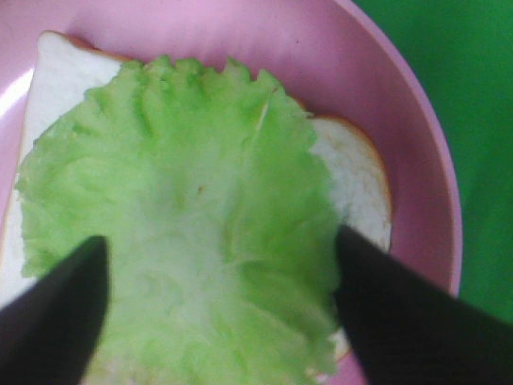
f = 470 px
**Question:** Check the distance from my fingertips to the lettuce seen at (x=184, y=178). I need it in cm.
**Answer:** 3.8 centimetres

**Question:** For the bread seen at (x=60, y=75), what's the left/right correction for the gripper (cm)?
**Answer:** left by 4.9 centimetres

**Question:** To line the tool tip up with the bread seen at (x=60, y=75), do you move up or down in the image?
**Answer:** up

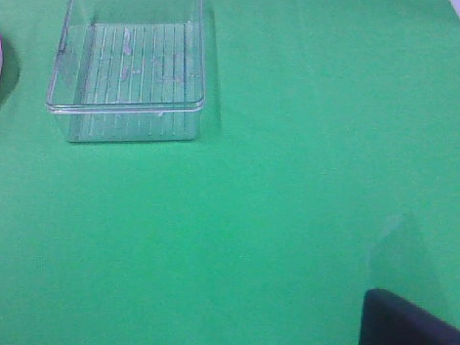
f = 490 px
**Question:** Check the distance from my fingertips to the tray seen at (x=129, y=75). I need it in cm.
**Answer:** 39.7 centimetres

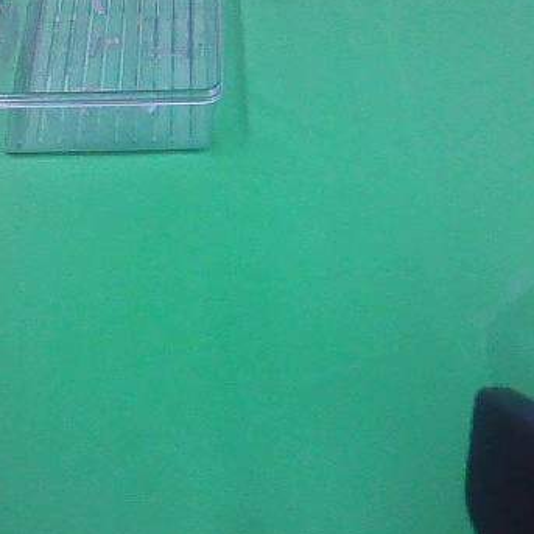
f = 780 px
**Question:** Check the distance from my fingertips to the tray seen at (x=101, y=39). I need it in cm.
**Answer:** 40.3 centimetres

